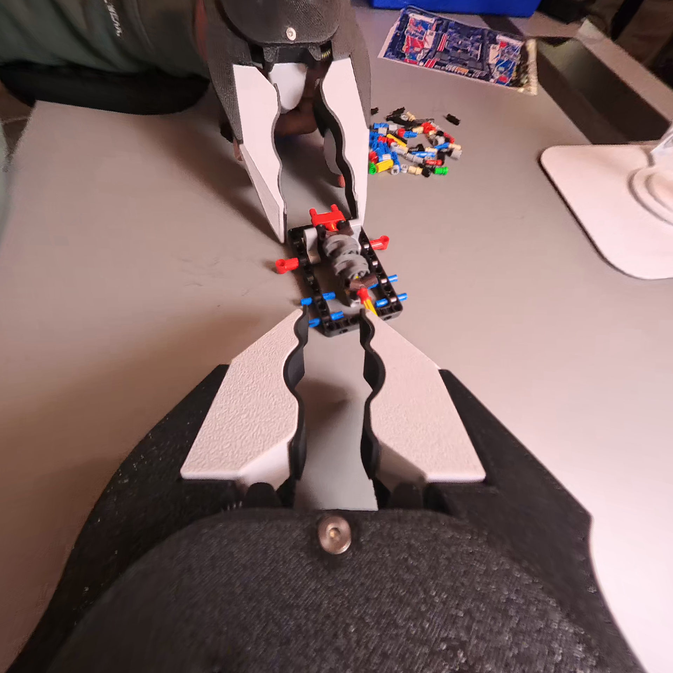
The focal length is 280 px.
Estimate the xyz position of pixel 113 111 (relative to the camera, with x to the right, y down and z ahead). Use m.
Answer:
(-0.212, -0.213, 0.268)

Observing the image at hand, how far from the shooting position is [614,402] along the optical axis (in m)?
0.183

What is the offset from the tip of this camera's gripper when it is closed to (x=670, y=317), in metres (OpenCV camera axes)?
(0.255, 0.000, 0.063)

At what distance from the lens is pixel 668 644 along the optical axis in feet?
0.433

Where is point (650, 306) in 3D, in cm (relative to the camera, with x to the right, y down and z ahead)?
(24.3, -2.3, 21.9)

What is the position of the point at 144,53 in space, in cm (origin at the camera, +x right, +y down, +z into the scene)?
(-16.7, -24.6, 24.5)

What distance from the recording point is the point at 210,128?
0.885 feet

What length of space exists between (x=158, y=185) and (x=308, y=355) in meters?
0.195

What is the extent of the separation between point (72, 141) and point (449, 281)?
342 millimetres

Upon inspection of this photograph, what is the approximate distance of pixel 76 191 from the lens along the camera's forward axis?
22.2 centimetres

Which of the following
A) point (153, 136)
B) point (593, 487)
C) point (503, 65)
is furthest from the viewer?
point (503, 65)

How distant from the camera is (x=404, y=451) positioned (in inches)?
2.65

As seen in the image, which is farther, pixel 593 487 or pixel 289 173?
pixel 289 173

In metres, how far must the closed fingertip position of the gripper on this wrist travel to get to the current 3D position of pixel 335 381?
0.047

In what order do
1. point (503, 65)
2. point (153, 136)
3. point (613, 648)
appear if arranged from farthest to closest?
point (503, 65) → point (153, 136) → point (613, 648)

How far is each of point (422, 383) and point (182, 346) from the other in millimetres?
150

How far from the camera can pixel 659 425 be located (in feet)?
0.584

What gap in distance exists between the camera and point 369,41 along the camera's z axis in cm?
37.4

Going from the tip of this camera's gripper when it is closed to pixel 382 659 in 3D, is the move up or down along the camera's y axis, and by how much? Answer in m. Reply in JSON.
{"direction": "down", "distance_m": 0.057}

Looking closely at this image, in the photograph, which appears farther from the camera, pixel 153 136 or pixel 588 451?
pixel 153 136

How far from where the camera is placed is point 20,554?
0.414 feet

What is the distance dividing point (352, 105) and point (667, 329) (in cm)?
28.2

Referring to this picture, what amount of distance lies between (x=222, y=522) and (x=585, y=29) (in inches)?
30.89

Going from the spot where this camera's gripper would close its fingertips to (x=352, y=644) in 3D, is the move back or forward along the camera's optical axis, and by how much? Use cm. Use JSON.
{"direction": "back", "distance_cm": 11.4}

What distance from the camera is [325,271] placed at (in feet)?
0.678

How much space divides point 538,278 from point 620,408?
0.103 metres
